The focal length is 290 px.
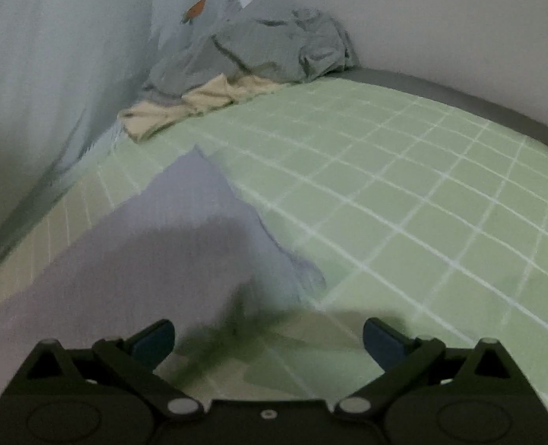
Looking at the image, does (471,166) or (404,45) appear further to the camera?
(404,45)

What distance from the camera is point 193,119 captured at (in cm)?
38.6

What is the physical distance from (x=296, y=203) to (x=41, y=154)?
1.515 ft

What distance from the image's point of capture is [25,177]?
1.236 ft

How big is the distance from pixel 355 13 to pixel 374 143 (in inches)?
11.17

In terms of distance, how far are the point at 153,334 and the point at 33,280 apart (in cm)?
26.9

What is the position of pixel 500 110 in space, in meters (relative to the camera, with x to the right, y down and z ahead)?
(0.269, -0.142, 0.256)

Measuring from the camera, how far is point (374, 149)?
0.26 meters

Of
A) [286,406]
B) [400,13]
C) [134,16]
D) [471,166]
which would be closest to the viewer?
[286,406]

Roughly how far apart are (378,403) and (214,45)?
0.44m

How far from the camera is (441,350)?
0.07 m

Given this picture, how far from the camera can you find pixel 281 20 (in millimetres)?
385

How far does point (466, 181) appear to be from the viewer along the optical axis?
0.20 meters

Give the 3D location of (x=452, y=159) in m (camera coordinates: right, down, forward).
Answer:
(0.155, -0.058, 0.219)

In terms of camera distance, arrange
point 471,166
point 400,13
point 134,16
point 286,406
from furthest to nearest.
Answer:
point 134,16, point 400,13, point 471,166, point 286,406

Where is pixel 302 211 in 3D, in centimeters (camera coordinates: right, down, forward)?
(2.2, -0.9, 22.4)

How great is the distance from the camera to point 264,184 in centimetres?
26.2

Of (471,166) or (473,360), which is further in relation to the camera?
(471,166)

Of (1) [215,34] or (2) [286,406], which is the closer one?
(2) [286,406]

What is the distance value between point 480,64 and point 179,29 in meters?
0.51

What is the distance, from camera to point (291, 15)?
0.39 meters

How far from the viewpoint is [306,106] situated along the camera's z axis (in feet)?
1.16

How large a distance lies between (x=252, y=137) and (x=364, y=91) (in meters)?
0.16
